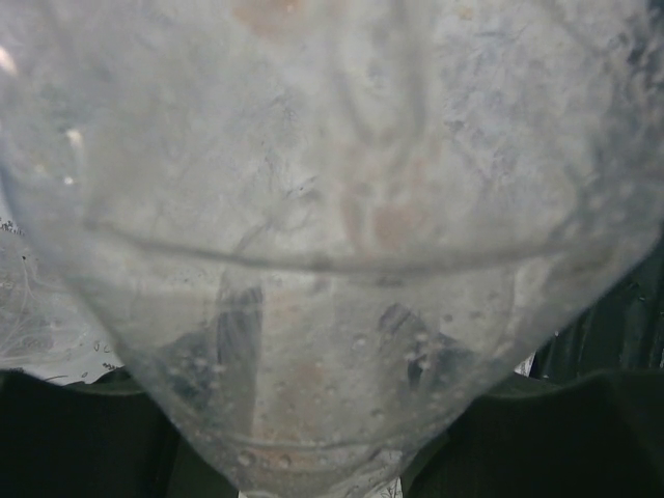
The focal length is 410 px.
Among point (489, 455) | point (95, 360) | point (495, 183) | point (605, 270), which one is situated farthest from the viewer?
point (605, 270)

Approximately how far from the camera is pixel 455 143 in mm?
248

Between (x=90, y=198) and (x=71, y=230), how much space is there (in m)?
0.023

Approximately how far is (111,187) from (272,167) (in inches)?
3.66

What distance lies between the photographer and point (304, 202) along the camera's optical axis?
234 millimetres

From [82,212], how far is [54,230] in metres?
0.023

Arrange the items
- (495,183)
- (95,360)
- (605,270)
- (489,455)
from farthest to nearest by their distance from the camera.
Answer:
(605,270)
(495,183)
(95,360)
(489,455)

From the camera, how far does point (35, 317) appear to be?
0.223 meters

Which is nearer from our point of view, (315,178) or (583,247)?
(315,178)

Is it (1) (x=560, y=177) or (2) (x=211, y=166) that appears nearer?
(2) (x=211, y=166)

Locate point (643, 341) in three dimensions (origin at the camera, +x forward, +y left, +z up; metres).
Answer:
(0.236, -0.188, -0.052)

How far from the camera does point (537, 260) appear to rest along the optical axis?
25.4 centimetres

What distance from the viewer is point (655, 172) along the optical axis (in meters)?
0.280

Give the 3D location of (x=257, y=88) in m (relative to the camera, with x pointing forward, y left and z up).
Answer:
(0.238, 0.039, 0.096)

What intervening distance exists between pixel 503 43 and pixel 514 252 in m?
0.139

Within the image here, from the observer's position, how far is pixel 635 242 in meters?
0.277

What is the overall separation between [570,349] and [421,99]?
17.2 centimetres

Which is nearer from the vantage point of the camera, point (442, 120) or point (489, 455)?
point (489, 455)

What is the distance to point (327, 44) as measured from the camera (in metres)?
0.243

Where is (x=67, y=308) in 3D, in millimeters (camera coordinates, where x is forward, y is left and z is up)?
(225, 143, -31)

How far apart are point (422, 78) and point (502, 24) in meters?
0.074

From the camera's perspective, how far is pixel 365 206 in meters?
0.235

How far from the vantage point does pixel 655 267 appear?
24.6 centimetres
